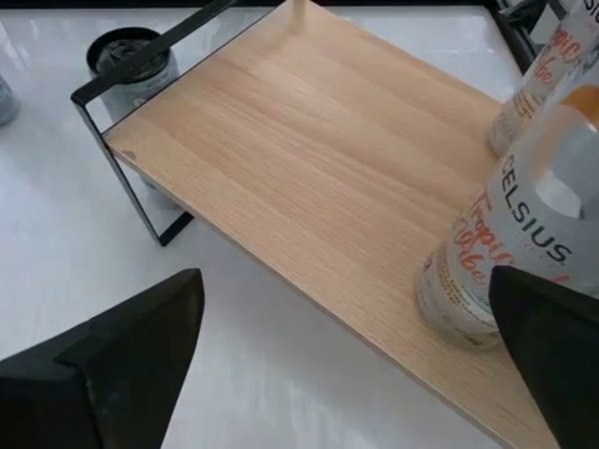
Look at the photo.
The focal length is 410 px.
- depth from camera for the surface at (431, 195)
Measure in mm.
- About 240mm from the camera.
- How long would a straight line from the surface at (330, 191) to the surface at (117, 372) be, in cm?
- Roughly 18.1cm in a straight line.
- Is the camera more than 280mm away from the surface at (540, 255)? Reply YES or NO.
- NO
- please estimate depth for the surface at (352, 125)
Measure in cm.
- 26.3cm from the camera.
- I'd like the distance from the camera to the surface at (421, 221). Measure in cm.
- The surface at (421, 221) sits about 23.1cm away.
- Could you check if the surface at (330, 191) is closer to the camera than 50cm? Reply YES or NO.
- YES
